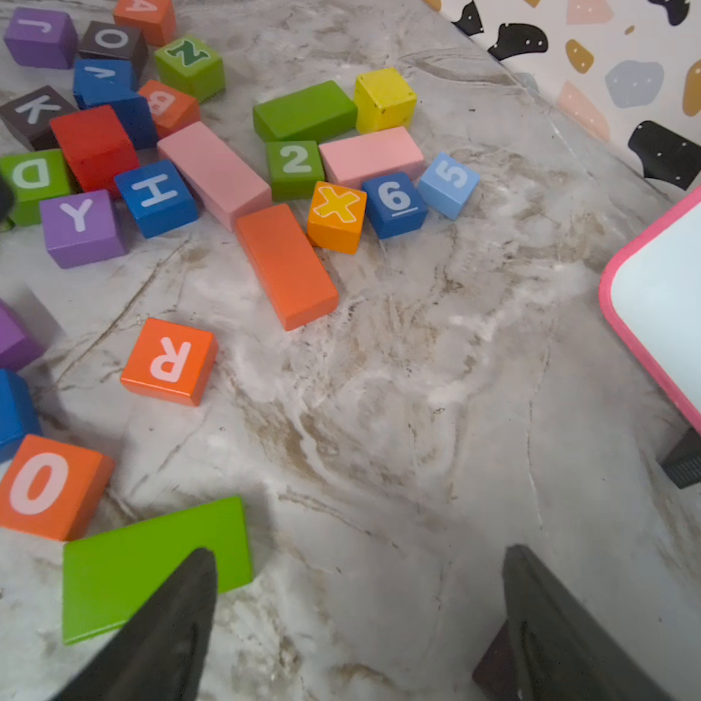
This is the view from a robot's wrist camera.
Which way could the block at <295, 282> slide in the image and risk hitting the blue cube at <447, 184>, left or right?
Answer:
Right.
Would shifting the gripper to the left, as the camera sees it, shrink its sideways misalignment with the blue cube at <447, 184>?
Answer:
No.
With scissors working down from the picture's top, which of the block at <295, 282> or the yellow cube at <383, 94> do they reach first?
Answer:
The yellow cube.
